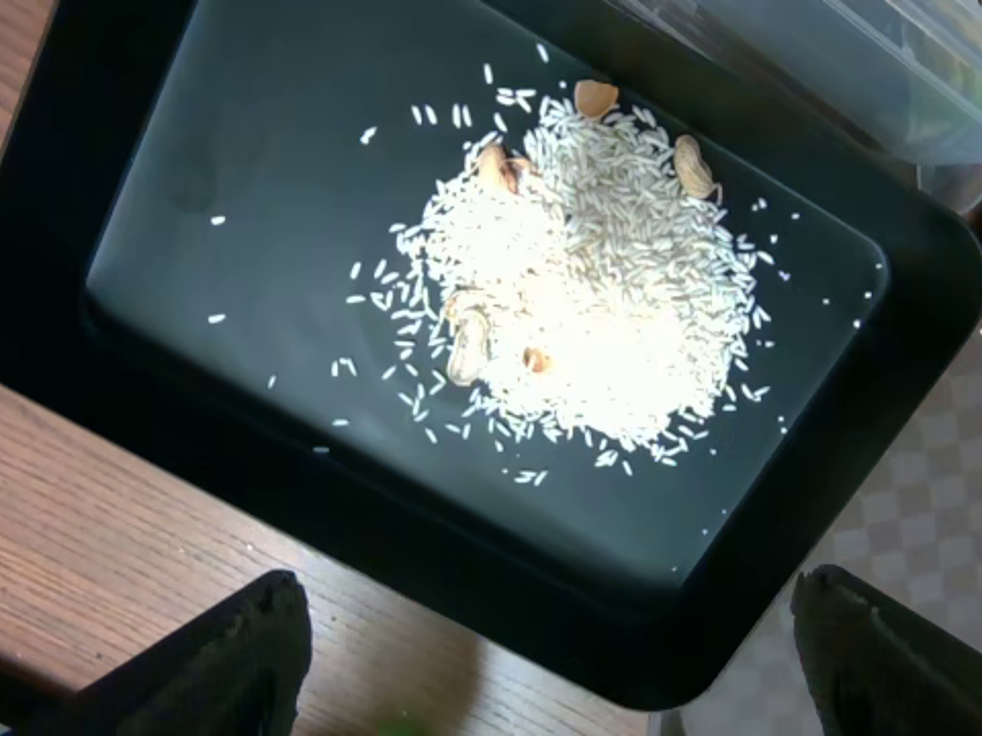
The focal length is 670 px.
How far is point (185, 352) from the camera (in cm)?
24.1
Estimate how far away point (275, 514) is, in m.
0.216
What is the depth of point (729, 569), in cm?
24.3
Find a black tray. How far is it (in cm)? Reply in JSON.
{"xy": [612, 571], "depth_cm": 25.5}
